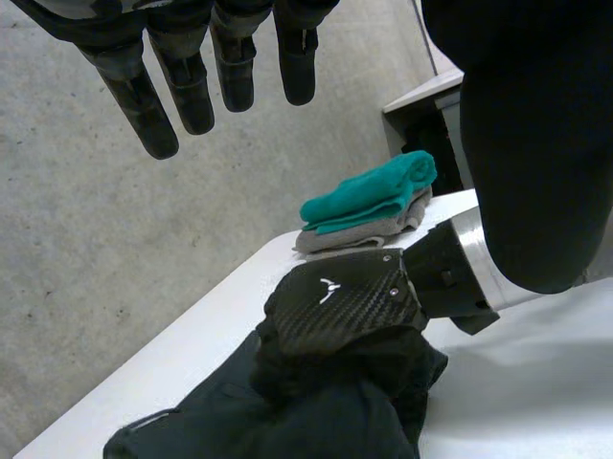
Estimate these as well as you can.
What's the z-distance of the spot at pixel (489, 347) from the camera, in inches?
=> That's 12.9 inches.
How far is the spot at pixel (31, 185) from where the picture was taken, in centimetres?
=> Roughly 58.1 centimetres.
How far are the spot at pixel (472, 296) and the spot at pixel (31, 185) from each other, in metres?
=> Best guess: 0.645 metres.
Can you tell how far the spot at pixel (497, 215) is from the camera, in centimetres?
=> It's roughly 20.4 centimetres from the lens.
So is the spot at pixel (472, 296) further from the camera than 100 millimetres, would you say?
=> yes
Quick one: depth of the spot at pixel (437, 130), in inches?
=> 72.0 inches.
